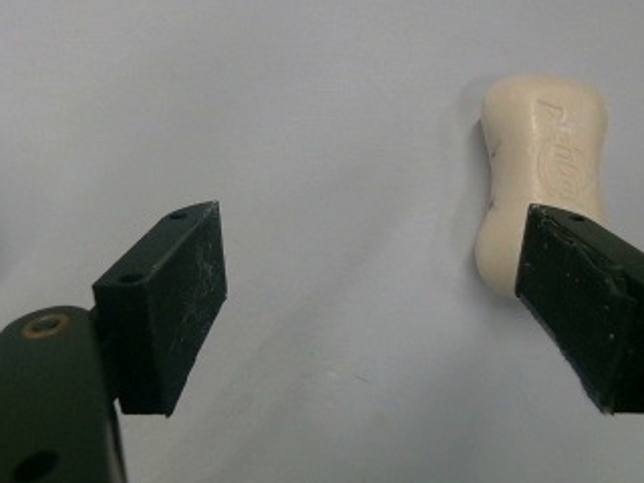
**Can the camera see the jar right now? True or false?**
False

**Can you see the soap? True or false?**
True

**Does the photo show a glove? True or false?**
False

